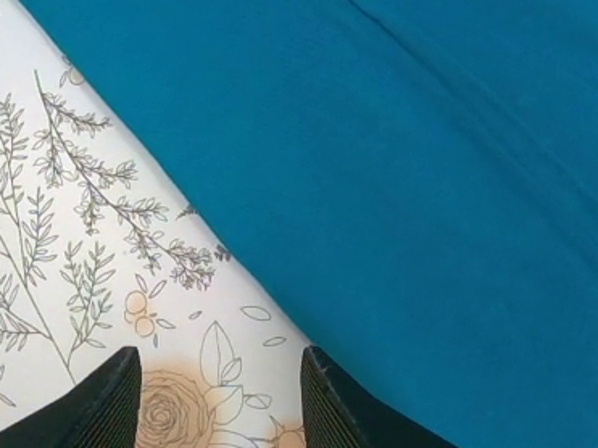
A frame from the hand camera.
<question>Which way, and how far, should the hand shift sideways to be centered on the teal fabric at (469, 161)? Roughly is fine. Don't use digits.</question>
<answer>right nine centimetres</answer>
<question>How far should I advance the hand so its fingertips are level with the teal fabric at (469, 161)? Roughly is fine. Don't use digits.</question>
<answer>eleven centimetres</answer>
